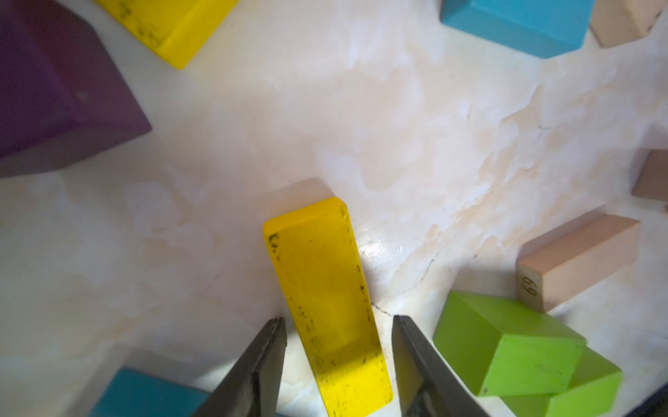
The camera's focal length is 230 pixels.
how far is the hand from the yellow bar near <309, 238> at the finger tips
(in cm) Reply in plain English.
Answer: Roughly 4.4 cm.
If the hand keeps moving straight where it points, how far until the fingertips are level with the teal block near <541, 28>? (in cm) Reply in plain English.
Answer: Approximately 4.2 cm.
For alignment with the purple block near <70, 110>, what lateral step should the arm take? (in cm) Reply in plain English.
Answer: Just about 5.0 cm to the left.
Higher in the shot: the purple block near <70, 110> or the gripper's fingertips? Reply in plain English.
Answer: In the shot, the purple block near <70, 110> appears higher than the gripper's fingertips.
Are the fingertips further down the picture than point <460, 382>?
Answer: No.
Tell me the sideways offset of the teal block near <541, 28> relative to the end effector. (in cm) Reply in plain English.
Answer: Should be 7.6 cm to the right.
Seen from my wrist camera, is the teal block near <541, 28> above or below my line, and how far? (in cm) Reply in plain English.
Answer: Jog 10.2 cm up.
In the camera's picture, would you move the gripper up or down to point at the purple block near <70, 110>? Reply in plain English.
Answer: In the picture, up.
